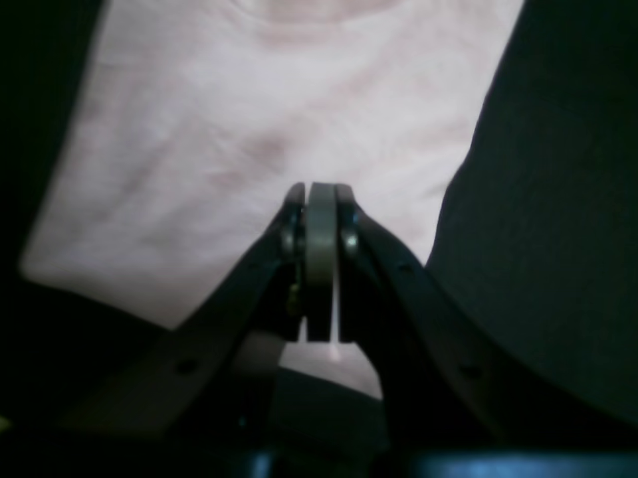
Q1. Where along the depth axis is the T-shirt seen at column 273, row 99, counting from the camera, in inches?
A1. 7.8 in

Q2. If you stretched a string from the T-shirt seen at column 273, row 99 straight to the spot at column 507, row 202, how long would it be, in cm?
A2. 13.5 cm

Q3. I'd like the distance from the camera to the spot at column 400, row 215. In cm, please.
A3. 18.6 cm

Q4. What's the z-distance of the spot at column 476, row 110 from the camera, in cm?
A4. 19.0 cm

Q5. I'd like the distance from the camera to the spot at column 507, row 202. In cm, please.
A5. 18.5 cm

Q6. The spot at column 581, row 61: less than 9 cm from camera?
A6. no

